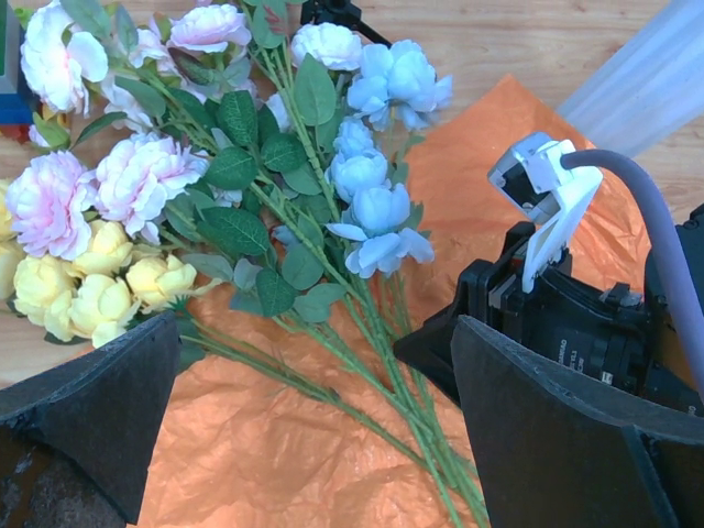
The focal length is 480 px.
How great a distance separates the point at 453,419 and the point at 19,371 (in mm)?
336

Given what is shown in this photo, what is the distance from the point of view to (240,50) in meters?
0.373

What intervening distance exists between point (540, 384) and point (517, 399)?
0.038 feet

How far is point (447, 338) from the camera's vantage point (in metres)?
0.303

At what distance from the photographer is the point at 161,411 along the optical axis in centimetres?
13.0

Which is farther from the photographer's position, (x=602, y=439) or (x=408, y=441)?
(x=408, y=441)

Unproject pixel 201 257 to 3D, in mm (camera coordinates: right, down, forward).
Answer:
(-101, -4, 313)

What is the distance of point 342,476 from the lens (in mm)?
360

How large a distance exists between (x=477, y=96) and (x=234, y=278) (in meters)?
0.333

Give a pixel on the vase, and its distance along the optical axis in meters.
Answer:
(670,66), 0.356 meters

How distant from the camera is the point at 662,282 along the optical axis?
0.178m

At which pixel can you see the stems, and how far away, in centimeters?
[373, 330], 37.3 centimeters

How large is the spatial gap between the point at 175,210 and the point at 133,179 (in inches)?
1.36

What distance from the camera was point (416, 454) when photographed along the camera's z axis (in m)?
0.377

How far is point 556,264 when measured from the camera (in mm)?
282

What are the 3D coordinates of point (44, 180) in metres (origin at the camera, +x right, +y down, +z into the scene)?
(-0.184, -0.050, 0.271)

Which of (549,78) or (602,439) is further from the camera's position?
(549,78)

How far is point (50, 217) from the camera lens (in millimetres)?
275

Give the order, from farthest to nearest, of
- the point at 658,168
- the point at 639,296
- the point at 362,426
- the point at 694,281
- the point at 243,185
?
the point at 658,168, the point at 362,426, the point at 243,185, the point at 639,296, the point at 694,281
